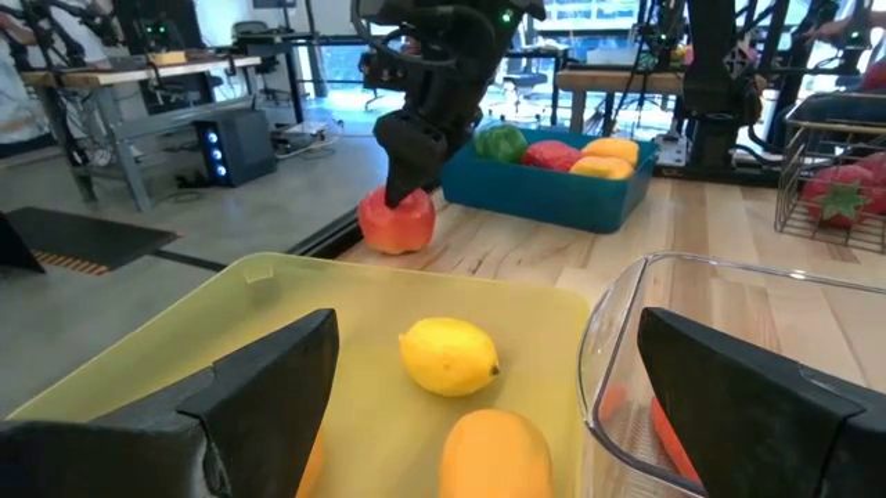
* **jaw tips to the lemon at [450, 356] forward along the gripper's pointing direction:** 5.5 in.
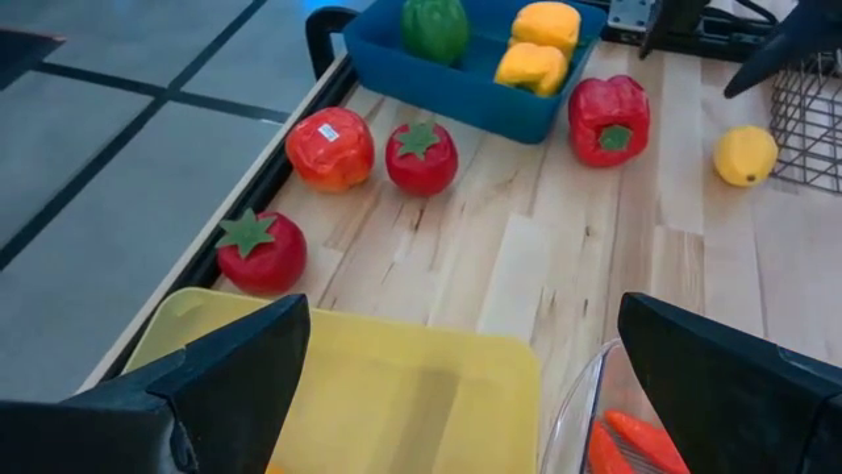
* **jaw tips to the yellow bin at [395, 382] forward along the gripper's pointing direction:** 6.6 in.
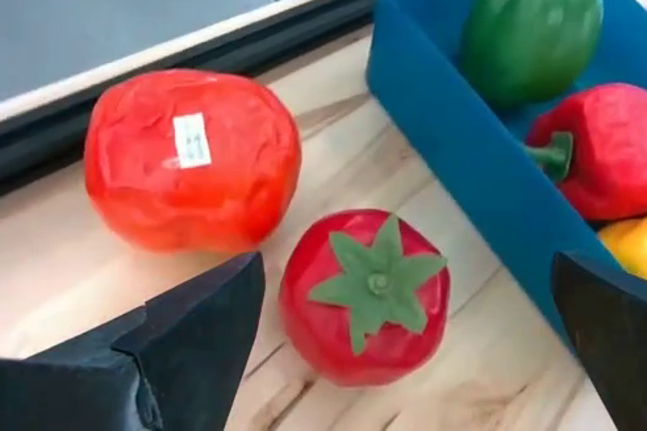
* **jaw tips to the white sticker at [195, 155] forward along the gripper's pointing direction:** 1.8 in.
